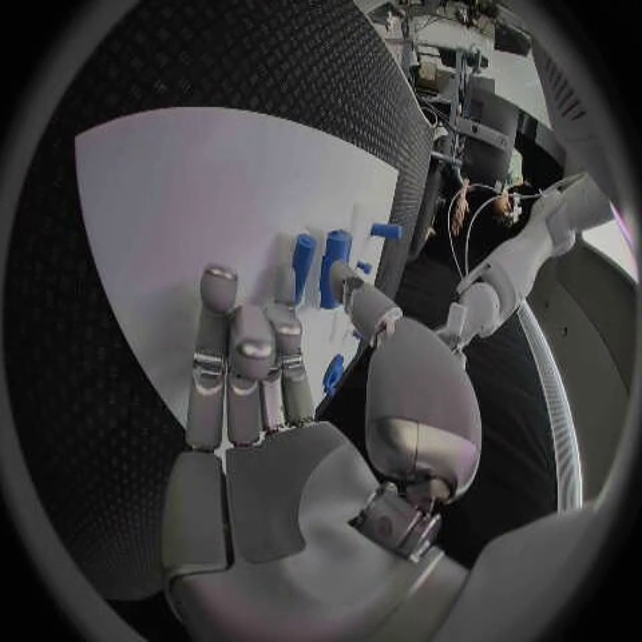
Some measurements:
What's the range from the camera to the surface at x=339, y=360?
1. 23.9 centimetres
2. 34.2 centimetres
2
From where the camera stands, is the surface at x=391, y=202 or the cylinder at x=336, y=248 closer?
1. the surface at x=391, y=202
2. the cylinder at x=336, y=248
2
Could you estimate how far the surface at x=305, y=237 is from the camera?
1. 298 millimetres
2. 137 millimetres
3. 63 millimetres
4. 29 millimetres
2
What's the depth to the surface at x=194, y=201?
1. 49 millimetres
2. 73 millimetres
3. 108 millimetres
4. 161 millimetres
2
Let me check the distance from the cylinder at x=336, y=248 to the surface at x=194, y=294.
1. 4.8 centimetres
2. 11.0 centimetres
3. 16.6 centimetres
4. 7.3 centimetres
2
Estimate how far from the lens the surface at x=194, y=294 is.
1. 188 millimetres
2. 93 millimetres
2
